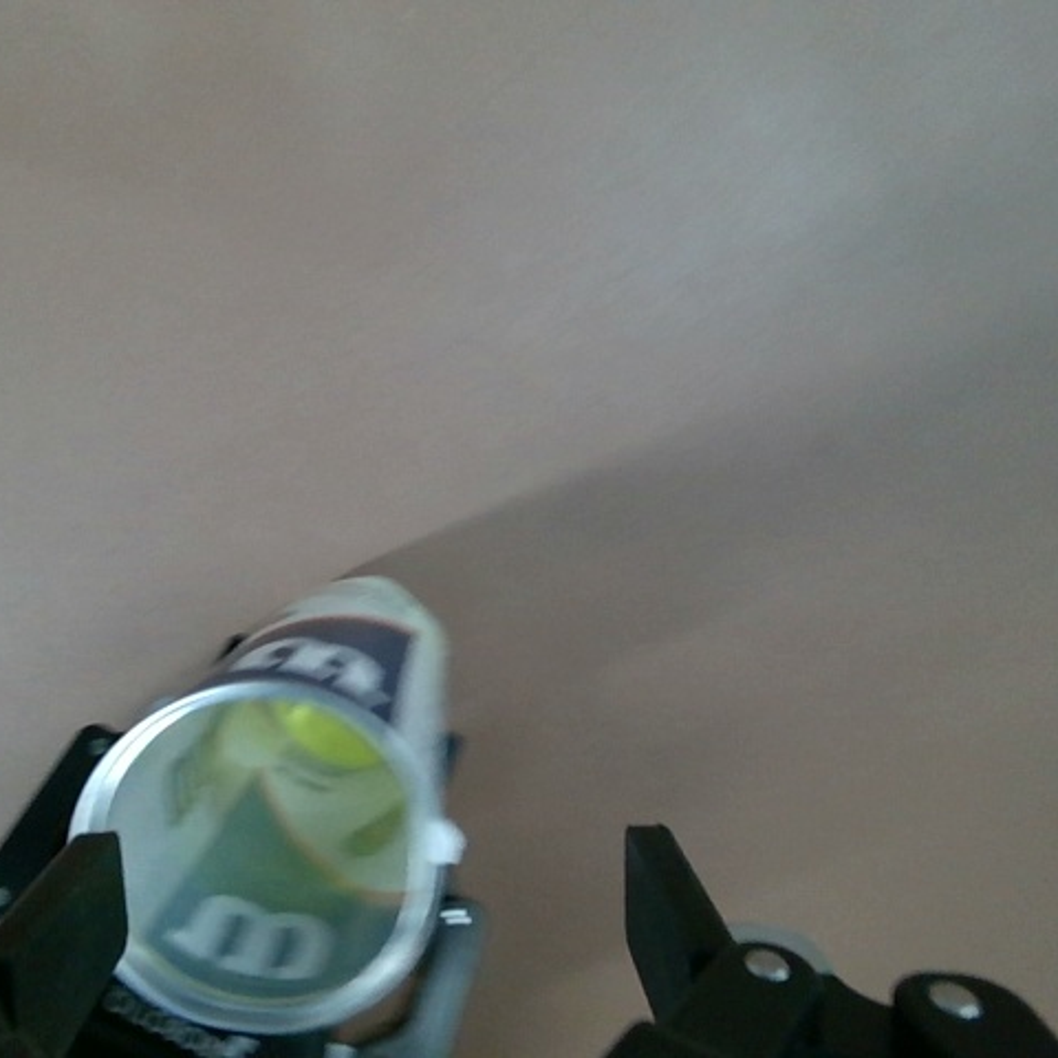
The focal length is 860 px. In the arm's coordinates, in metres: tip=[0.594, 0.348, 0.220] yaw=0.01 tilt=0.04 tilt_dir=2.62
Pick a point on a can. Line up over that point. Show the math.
Can: at (274, 803)
Going straight down, the gripper lands at: (415, 645)
Gap right in the image ≈ -0.039 m
Gap up in the image ≈ -0.031 m
Image right, in the arm's axes = (cos(yaw), sin(yaw)) = (cos(0.01), sin(0.01)) = (1.000, 0.010)
Image up, in the arm's axes = (-sin(yaw), cos(yaw)) = (-0.010, 1.000)
Move = gap right · image right + gap up · image up = -0.039 · (1.000, 0.010) + (-0.031) · (-0.010, 1.000) = (-0.039, -0.031) m
Goal = tip + move = (0.594, 0.348) + (-0.039, -0.031) = (0.555, 0.317) m
Length of the move = √((-0.039)² + (-0.031)²) = 0.050 m
Lined up to begin with (within 0.02 m)? 0.050 ≥ 0.02, so no
